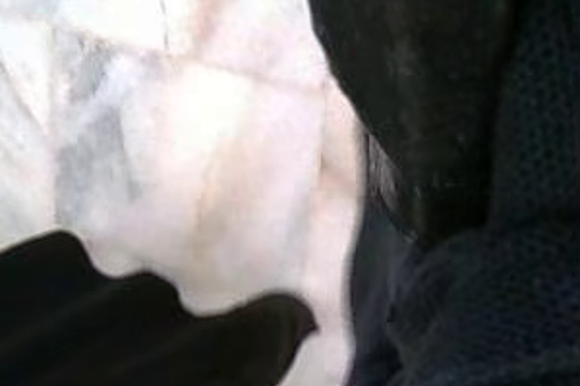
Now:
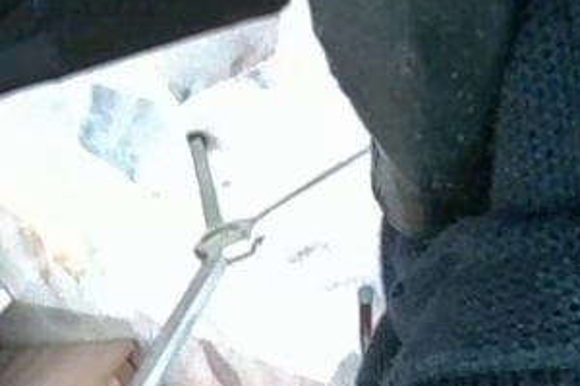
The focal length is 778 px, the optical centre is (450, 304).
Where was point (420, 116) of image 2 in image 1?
on the gripper
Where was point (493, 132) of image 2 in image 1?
on the gripper
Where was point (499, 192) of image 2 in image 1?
on the gripper
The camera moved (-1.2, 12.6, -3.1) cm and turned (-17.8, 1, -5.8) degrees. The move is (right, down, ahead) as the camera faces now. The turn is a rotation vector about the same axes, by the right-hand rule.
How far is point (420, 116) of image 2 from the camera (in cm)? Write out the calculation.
Same point in image 1: it moves with the camera, so can't triangulate
Estimated depth ≈ 6.1 cm
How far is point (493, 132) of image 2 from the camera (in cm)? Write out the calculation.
Same point in image 1: it moves with the camera, so can't triangulate
Estimated depth ≈ 6.2 cm
